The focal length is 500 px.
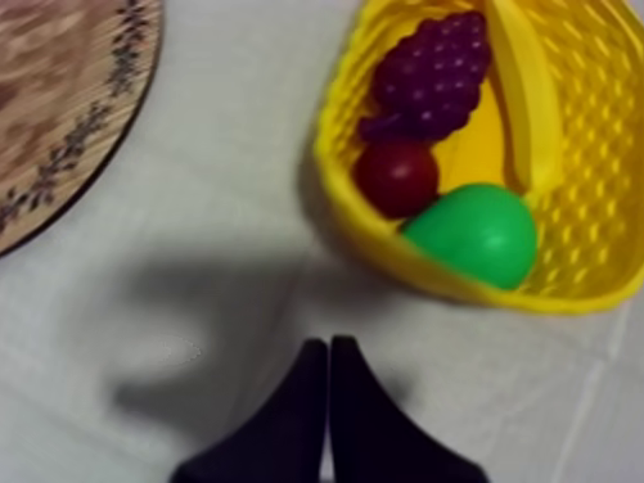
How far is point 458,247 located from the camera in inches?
9.03

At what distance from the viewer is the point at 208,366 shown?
0.263 m

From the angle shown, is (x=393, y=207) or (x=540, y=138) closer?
(x=393, y=207)

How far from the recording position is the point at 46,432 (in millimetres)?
239

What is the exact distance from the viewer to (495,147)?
31.2 centimetres

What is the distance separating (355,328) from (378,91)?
0.446ft

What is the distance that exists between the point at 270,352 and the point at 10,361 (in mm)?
155

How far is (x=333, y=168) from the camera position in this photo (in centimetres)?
18.8

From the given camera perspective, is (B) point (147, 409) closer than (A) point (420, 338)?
Yes

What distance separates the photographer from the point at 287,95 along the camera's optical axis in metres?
0.297

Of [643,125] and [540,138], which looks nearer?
[643,125]

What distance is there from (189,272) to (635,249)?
0.776ft

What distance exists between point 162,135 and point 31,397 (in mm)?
172

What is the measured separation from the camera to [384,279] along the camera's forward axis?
0.289 m

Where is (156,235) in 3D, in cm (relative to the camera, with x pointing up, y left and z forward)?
(0.3, 9.3, 27.0)

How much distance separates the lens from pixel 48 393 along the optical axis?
0.243 metres

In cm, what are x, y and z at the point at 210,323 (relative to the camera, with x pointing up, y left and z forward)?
(-4.5, 6.1, 26.7)

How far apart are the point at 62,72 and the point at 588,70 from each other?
0.342 metres

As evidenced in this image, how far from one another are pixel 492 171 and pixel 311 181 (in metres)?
0.118

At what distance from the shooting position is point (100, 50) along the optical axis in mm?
274

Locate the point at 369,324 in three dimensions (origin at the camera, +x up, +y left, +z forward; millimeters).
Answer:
(-47, -27, 283)
